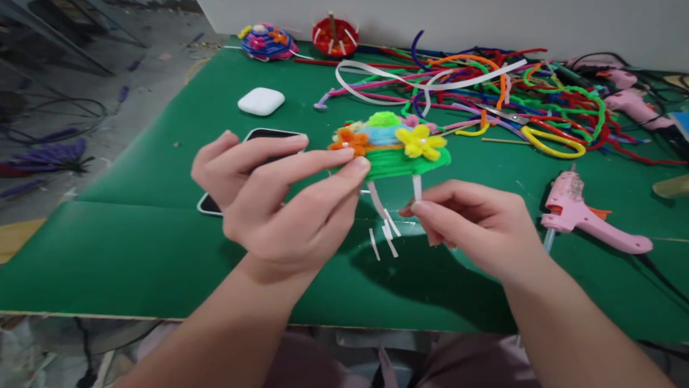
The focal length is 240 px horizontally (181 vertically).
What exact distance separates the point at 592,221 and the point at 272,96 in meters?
0.464

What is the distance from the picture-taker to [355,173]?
12.3 centimetres

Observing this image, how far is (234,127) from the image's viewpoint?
35.2 cm

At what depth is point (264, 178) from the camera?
0.112 metres

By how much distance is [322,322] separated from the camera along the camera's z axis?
242mm

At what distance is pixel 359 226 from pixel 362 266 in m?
0.053

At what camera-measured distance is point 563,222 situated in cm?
23.3

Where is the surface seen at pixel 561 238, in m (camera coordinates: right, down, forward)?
(0.251, 0.071, 0.244)

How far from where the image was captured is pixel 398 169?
0.406ft

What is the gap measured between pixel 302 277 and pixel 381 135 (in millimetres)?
133

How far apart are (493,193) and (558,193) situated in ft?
0.668

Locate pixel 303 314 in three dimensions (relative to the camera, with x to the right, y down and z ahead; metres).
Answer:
(-0.034, 0.147, 0.249)

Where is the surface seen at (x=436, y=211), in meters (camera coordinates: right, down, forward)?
(0.053, 0.014, 0.133)

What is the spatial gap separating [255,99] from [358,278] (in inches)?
13.07

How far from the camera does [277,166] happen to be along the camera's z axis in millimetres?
112

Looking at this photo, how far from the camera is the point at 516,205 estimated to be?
0.127 metres

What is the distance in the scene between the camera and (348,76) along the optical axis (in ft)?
1.277
